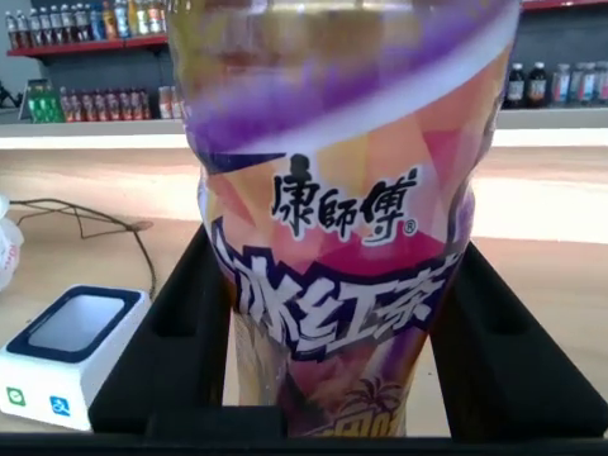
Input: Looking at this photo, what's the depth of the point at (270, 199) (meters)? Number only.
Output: 0.072
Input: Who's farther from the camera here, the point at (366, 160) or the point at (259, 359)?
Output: point at (259, 359)
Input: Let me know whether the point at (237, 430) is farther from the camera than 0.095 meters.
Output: No
